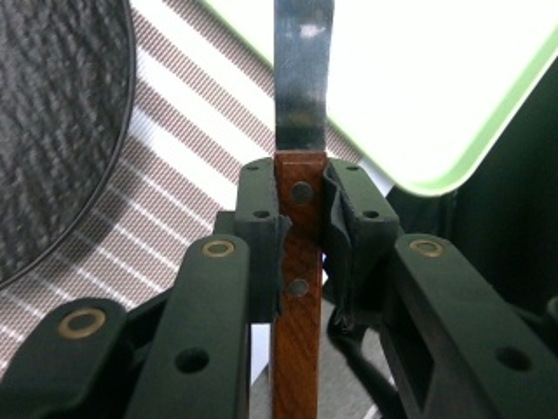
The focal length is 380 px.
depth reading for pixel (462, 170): 20.9 cm
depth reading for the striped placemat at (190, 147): 17.9 cm
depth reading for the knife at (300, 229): 10.3 cm
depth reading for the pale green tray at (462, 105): 21.8 cm
